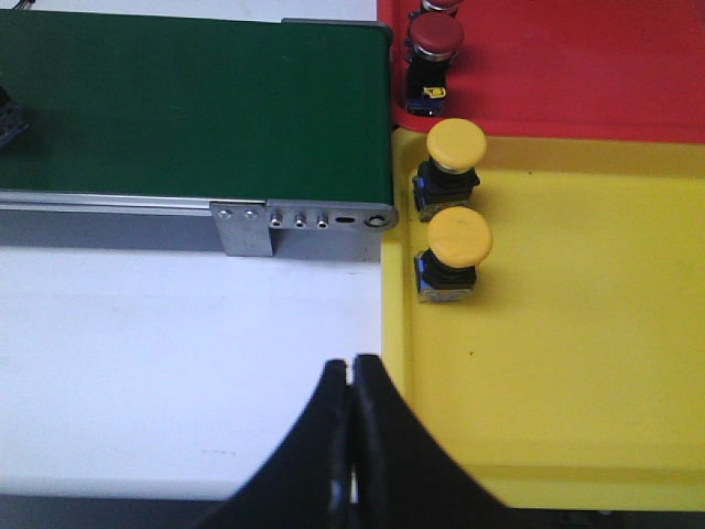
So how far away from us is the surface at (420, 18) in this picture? 38.8 cm
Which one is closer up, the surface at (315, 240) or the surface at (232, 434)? the surface at (232, 434)
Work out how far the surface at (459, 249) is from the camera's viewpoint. 30.5 cm
